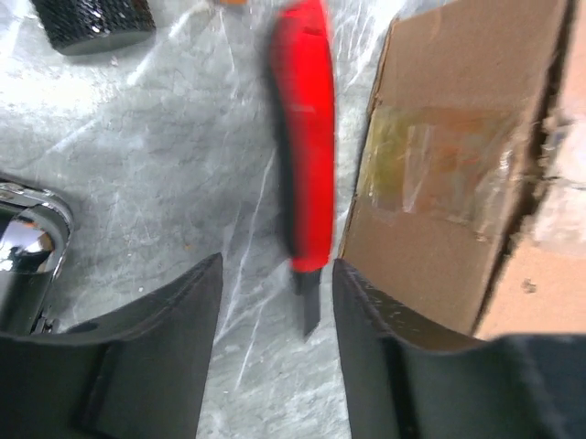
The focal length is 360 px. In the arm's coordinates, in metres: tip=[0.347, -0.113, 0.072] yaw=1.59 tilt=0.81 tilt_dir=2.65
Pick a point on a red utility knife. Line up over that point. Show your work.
Red utility knife: pixel (299, 58)
Spot straight below the gripper: (233, 234)
Error right in the picture ≈ 0.027 m
Error up in the picture ≈ 0.091 m
Picture right, in the arm's axes = (cos(yaw), sin(yaw)) = (cos(1.59), sin(1.59)) = (-0.019, 1.000)
Picture up, in the arm's axes = (-sin(yaw), cos(yaw)) = (-1.000, -0.019)
Move = error right * picture right + error up * picture up = 0.027 * (-0.019, 1.000) + 0.091 * (-1.000, -0.019) = (-0.092, 0.025) m
New position = tip + move = (0.347, -0.113) + (-0.092, 0.025) = (0.255, -0.088) m
Length of the move = sqrt((-0.092)^2 + 0.025^2) = 0.095 m
Lined up to begin with (within 0.02 m)? 0.095 >= 0.02, so no
